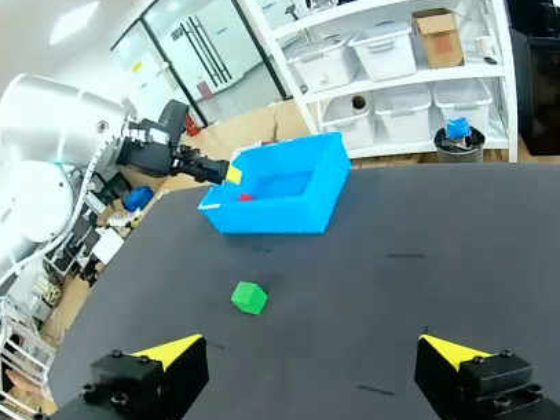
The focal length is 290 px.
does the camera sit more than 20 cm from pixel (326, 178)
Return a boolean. True
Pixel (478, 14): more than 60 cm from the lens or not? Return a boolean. True
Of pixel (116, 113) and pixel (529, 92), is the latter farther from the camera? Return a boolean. True
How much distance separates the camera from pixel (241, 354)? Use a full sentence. The camera depth at pixel (241, 354) is 32.5 cm.
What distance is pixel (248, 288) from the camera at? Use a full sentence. Pixel (248, 288) lies at roughly 36.1 cm from the camera.
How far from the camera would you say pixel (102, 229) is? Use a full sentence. Pixel (102, 229) has a depth from the camera of 245.5 cm.
